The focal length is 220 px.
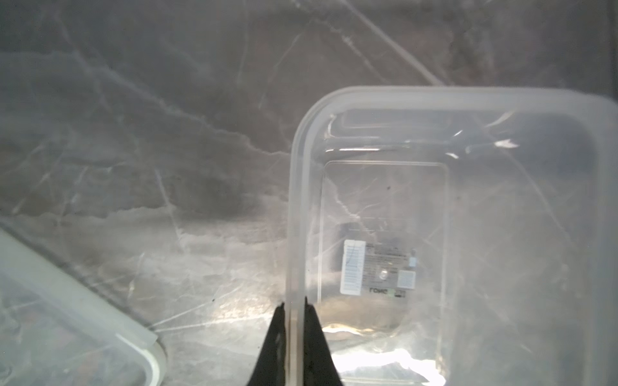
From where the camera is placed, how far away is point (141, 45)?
0.382ft

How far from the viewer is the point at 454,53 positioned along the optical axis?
0.150 metres

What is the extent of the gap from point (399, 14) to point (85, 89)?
0.621 feet

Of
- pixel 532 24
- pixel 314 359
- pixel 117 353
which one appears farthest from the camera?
pixel 532 24

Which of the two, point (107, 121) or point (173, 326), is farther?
point (173, 326)

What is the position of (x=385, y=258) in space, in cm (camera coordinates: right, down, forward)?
(6.3, 4.3, 15.7)

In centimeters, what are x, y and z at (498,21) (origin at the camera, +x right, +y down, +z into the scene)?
(14.2, -11.5, 15.3)

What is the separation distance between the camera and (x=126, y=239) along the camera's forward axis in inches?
5.00

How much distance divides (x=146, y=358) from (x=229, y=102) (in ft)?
0.525

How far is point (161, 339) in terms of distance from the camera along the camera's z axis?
138 millimetres

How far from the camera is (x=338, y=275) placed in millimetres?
157

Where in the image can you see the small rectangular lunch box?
(435, 97)

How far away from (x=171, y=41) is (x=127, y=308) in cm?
15.0

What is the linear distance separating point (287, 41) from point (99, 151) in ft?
0.400

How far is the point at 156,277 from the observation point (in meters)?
0.133

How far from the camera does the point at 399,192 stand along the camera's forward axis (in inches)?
5.86

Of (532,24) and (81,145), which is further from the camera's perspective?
(532,24)

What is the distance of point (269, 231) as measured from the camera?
0.469ft
